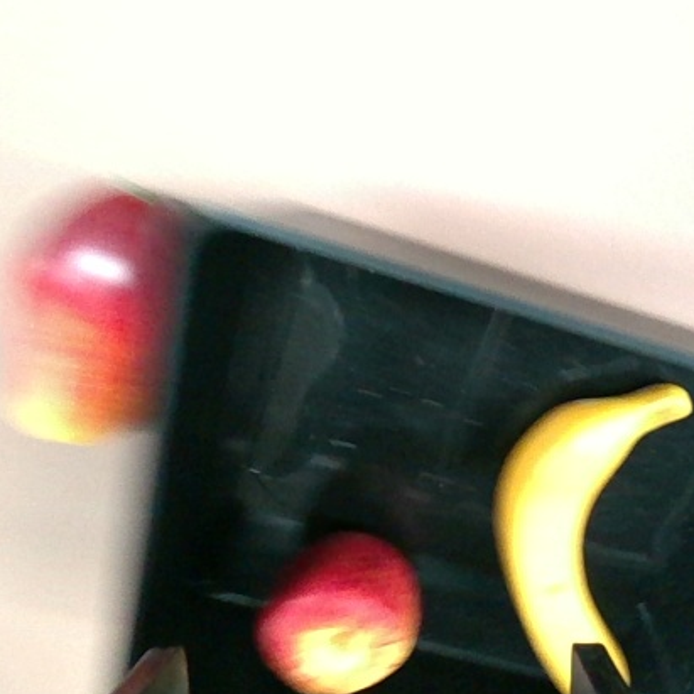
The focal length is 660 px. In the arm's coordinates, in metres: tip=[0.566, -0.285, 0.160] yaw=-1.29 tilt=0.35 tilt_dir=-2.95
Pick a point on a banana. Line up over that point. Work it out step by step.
Banana: pixel (556, 471)
Going straight down, the gripper lands at: (411, 397)
Error right in the picture: about 0.068 m
Error up in the picture: about -0.028 m
Picture right, in the arm's axes = (cos(yaw), sin(yaw)) = (cos(-1.29), sin(-1.29)) = (0.277, -0.961)
Picture up, in the arm's axes = (-sin(yaw), cos(yaw)) = (0.961, 0.277)
Move = error right * picture right + error up * picture up = 0.068 * (0.277, -0.961) + (-0.028) * (0.961, 0.277) = (-0.008, -0.073) m
Goal = tip + move = (0.566, -0.285) + (-0.008, -0.073) = (0.558, -0.358) m
Length of the move = sqrt((-0.008)^2 + (-0.073)^2) = 0.073 m
Lined up already (within 0.02 m)? 0.073 >= 0.02, so no
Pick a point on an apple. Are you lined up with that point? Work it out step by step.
Apple: pixel (341, 615)
Going straight down, the gripper lands at: (411, 397)
Error right in the picture: about -0.032 m
Error up in the picture: about -0.085 m
Picture right, in the arm's axes = (cos(yaw), sin(yaw)) = (cos(-1.29), sin(-1.29)) = (0.277, -0.961)
Picture up, in the arm's axes = (-sin(yaw), cos(yaw)) = (0.961, 0.277)
Move = error right * picture right + error up * picture up = -0.032 * (0.277, -0.961) + (-0.085) * (0.961, 0.277) = (-0.091, 0.007) m
Goal = tip + move = (0.566, -0.285) + (-0.091, 0.007) = (0.475, -0.278) m
Length of the move = sqrt((-0.091)^2 + 0.007^2) = 0.091 m
Lined up (within 0.02 m)? 0.091 >= 0.02, so no
